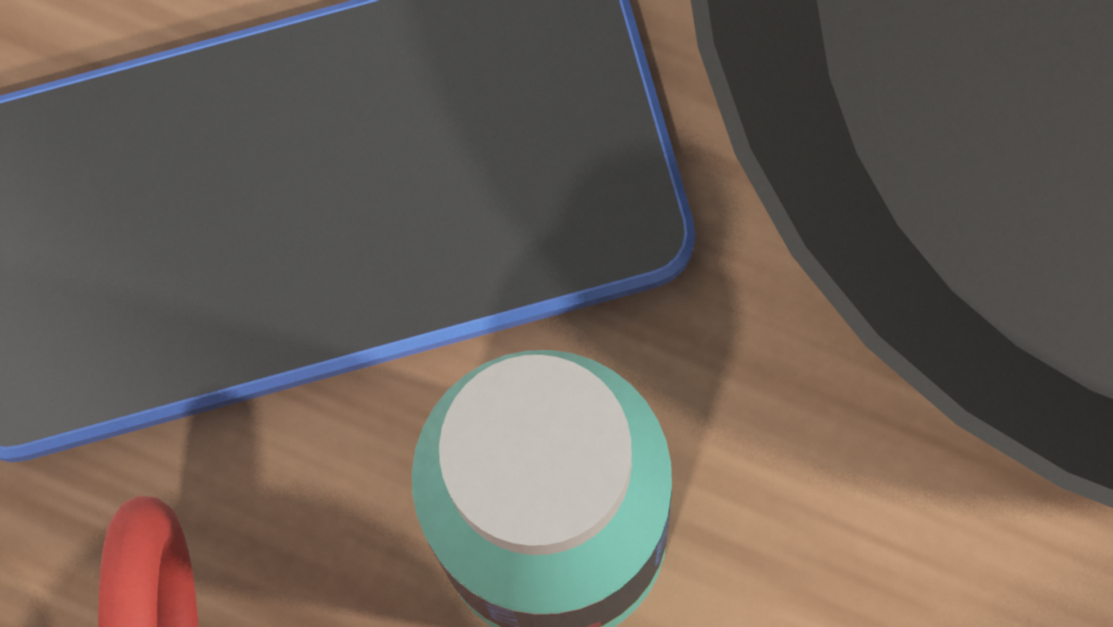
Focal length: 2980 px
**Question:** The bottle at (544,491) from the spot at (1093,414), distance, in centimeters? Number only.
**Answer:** 13.6

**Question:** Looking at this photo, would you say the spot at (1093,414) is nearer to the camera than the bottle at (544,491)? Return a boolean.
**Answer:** false

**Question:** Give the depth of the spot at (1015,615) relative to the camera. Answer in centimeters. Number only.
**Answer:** 56.1

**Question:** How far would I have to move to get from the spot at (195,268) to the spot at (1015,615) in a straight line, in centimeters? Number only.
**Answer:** 16.9

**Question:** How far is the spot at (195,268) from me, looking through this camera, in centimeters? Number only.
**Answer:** 56.9

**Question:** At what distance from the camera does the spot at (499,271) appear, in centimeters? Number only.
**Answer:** 56.7

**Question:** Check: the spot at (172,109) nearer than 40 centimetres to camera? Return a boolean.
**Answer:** false

